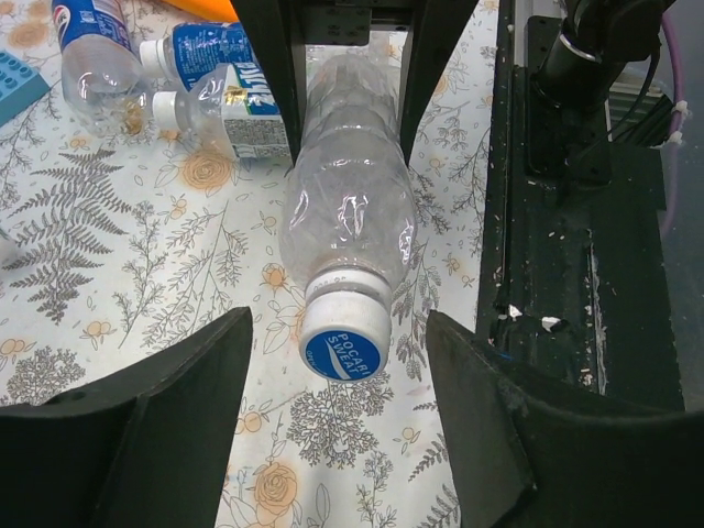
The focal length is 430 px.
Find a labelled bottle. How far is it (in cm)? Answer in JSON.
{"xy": [231, 109], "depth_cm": 31.4}
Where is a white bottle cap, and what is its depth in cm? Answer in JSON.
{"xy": [165, 99], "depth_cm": 33.5}
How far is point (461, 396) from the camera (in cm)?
10.7
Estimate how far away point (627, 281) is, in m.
0.325
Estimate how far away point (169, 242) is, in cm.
33.7
